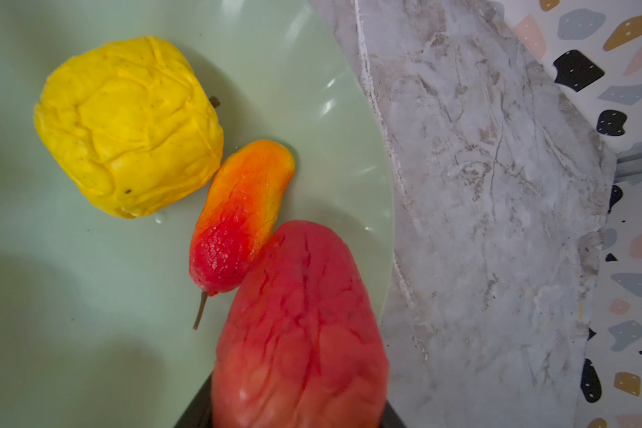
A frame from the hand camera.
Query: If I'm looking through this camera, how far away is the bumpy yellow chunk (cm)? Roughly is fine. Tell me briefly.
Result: Around 10 cm.
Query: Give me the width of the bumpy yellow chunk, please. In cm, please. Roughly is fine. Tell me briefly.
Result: Roughly 6 cm.
